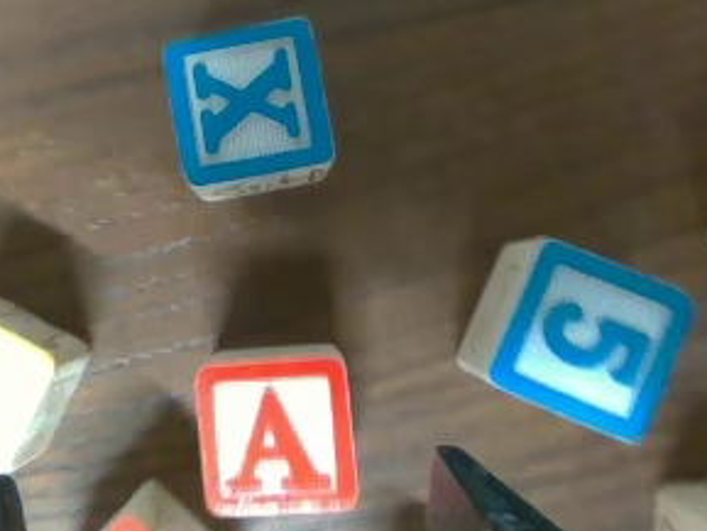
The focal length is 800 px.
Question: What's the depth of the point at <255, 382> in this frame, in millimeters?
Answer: 155

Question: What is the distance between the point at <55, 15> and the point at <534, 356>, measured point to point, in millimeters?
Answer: 134

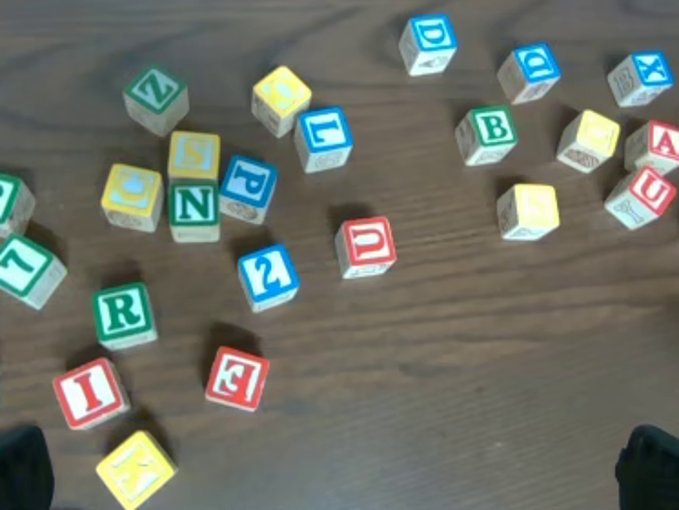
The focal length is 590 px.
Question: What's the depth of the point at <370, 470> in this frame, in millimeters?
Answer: 362

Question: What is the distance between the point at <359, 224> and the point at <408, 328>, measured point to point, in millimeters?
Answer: 77

